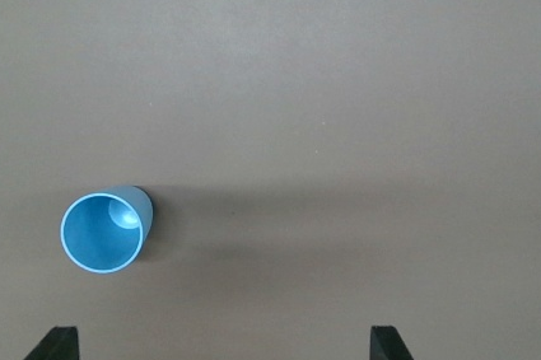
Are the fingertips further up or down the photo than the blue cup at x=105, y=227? down
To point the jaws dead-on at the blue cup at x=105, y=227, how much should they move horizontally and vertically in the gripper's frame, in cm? left by 16.2 centimetres and down by 5.8 centimetres
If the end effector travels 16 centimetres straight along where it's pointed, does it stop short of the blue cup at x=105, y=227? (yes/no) yes
